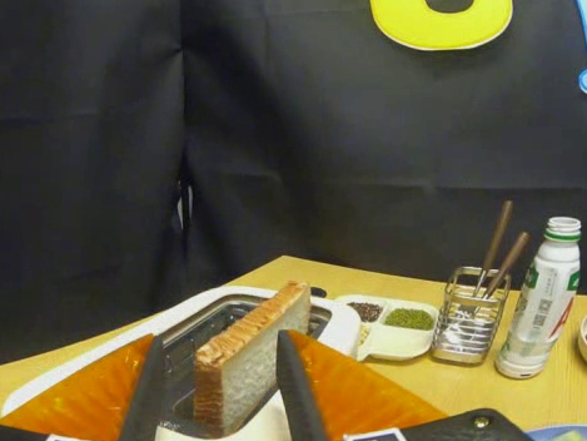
For this image, determine the depth of the spot at pixel <1, 72>. Answer in cm. Format: JSON
Answer: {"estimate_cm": 54}
Which is closer to the camera if you compare the spot at pixel <548, 311> and the white divided dish at pixel <396, 328>? Format: JSON
Answer: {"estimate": "spot at pixel <548, 311>"}
What's the camera depth reading for the spot at pixel <249, 90> (cm)? Format: JSON
Answer: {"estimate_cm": 87}
Work out which of the spot at pixel <184, 60> and the spot at pixel <551, 139> is closer to the camera. Format: JSON
Answer: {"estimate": "spot at pixel <551, 139>"}
In this picture, how far from the camera is the spot at pixel <202, 177> (cm)? Format: JSON
Answer: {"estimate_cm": 98}
Estimate the camera's range to the spot at pixel <18, 246>. Answer in cm. Format: JSON
Answer: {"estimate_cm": 63}
